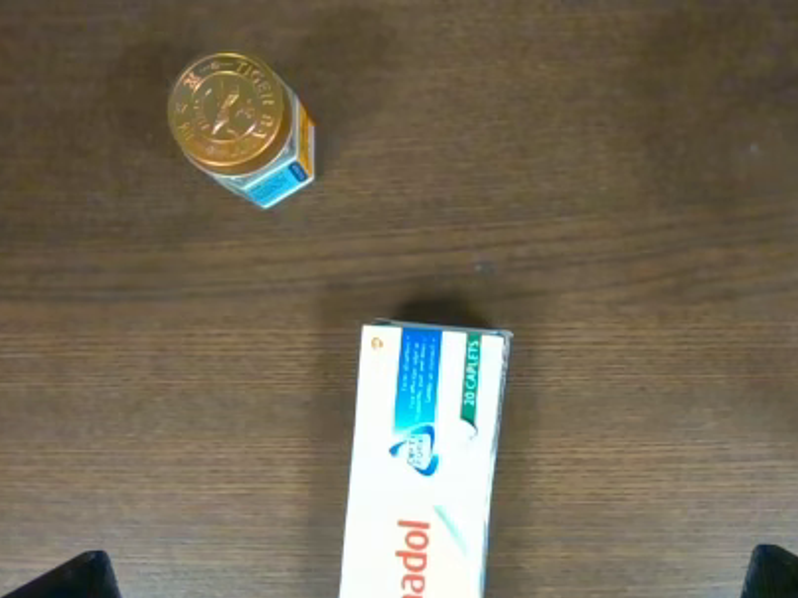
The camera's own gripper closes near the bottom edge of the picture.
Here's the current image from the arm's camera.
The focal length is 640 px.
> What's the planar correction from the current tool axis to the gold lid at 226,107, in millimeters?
left: 68 millimeters and up: 54 millimeters
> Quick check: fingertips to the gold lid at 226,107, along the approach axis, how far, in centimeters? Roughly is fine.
15 centimeters
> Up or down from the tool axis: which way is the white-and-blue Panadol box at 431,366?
down
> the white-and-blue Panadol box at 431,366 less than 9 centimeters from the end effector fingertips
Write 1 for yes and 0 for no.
0
